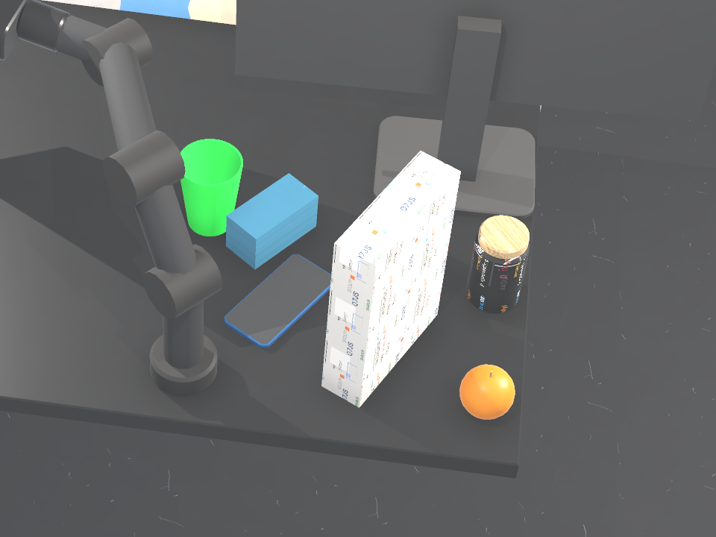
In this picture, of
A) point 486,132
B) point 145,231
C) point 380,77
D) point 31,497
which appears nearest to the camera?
point 145,231

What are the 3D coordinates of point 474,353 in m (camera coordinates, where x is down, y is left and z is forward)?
(0.108, -0.147, 2.200)

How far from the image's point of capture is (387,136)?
2429mm

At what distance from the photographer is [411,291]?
209.1 cm

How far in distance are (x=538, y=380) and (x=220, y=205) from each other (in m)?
0.952

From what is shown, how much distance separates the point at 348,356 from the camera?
6.804 ft

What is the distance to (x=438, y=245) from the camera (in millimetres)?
2099

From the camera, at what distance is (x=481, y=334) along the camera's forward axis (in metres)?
2.221

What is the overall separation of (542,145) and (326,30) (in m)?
1.229

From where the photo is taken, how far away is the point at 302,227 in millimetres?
2296

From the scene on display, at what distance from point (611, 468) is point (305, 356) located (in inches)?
35.60

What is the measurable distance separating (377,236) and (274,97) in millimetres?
578

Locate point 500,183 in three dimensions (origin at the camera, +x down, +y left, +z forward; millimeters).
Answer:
(-117, -195, 2384)

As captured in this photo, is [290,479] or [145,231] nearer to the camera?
[145,231]

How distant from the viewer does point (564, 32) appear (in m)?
2.205

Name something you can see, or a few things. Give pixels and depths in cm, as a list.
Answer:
- box (388, 277): 198.7 cm
- cup (210, 184): 220.7 cm

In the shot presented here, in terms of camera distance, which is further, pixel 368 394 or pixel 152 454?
pixel 152 454

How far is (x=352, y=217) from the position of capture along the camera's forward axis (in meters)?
2.337
